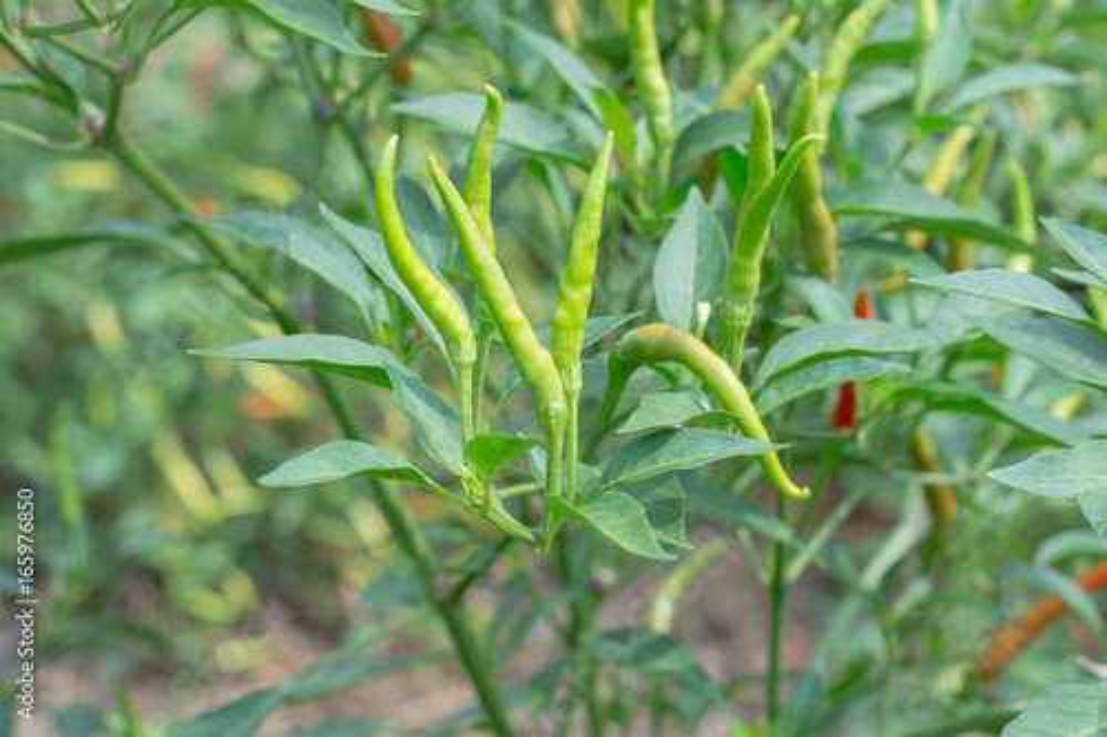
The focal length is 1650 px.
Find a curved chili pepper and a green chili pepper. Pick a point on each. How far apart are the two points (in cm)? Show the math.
Curved chili pepper: pixel (753, 229), depth ≈ 34.2 cm
Green chili pepper: pixel (576, 304), depth ≈ 32.4 cm
Difference in the image plane ≈ 4.0 cm
Depth difference = 34.2 - 32.4 = 1.8 cm
Straight-line distance = √(difference in the image plane² + depth difference²) = √(4.0² + 1.8²) = 4.4 cm
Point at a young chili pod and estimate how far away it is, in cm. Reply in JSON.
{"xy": [410, 260], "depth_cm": 32.1}
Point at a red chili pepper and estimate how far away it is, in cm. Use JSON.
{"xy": [849, 388], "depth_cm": 43.3}
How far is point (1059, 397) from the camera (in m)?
0.487
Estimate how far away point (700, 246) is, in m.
0.395
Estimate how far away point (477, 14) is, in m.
0.514
